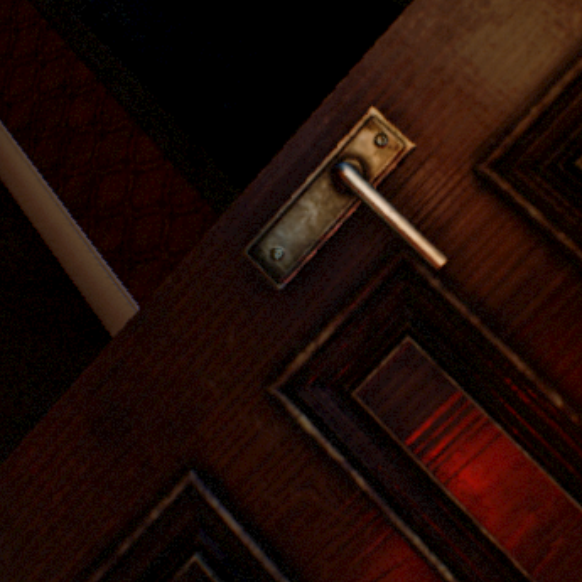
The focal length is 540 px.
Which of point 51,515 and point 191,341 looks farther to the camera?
point 51,515

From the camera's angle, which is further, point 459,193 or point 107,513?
point 107,513

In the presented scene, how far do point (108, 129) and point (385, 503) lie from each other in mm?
2187

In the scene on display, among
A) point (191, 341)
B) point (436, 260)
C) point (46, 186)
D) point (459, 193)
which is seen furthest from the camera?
point (46, 186)

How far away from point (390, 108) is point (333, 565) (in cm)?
55

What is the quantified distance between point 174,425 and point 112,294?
5.41ft

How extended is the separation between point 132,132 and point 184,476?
193cm

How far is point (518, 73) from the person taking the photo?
0.58m

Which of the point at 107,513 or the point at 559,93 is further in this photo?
the point at 107,513

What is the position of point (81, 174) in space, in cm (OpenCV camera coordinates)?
(-87, -50, 244)

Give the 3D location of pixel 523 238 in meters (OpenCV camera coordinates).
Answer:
(0.27, -0.06, 0.58)

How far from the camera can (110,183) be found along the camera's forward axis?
237cm

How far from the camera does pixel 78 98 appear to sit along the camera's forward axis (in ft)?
8.22

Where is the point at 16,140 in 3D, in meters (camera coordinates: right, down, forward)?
(-1.22, -0.69, 2.65)

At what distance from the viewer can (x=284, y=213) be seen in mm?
662

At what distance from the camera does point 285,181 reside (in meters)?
0.67

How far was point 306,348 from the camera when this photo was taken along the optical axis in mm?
657

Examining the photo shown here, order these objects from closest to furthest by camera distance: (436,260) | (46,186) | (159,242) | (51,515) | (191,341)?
(436,260)
(191,341)
(51,515)
(159,242)
(46,186)

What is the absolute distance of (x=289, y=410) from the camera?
0.67 meters

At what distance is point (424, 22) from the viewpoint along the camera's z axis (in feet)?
2.01

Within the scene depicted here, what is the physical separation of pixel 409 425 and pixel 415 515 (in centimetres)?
11

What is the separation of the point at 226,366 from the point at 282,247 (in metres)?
0.17

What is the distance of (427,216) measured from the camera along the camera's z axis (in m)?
0.61
